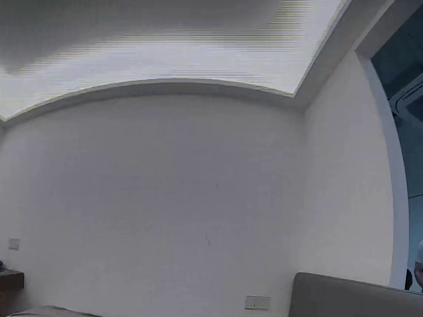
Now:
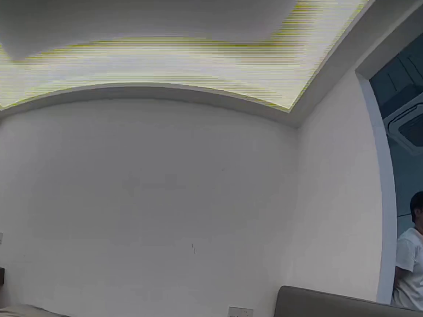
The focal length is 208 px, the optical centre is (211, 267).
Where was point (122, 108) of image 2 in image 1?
[125, 107]
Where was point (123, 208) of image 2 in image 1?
[135, 205]
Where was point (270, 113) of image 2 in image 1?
[274, 99]
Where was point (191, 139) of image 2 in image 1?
[196, 132]
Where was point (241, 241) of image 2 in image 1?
[254, 230]
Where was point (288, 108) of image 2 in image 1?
[291, 93]
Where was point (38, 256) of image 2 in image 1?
[55, 258]
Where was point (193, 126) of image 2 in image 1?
[198, 119]
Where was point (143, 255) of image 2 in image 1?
[158, 250]
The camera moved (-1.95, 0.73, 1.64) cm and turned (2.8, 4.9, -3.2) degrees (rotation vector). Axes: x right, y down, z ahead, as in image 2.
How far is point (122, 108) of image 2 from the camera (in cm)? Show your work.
Match in image 1: (125, 107)
Lens distortion: too large to triangulate
Depth by eye ≈ 131.6 cm
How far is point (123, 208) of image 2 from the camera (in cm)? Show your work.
Match in image 1: (135, 205)
Lens distortion: too large to triangulate
Depth by eye ≈ 134.1 cm
